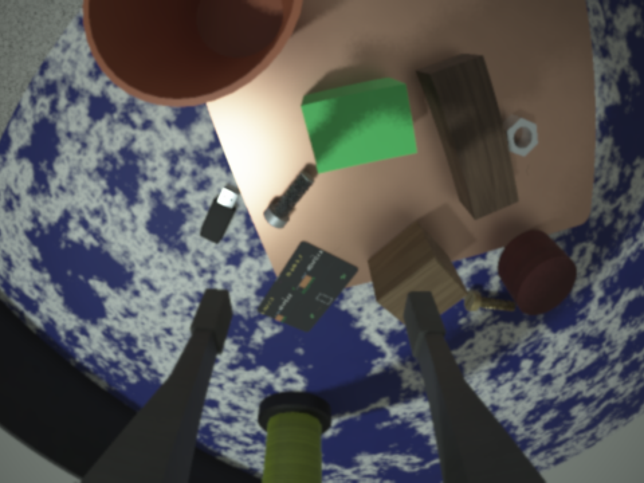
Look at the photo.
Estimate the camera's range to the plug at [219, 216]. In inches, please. 10 in.
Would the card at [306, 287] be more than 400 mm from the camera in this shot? no
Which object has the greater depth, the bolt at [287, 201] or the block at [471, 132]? I think the bolt.
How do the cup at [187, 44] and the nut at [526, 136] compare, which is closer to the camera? It's the cup.
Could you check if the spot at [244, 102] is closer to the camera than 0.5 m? yes
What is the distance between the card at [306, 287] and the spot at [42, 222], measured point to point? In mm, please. Straight line: 260 mm.
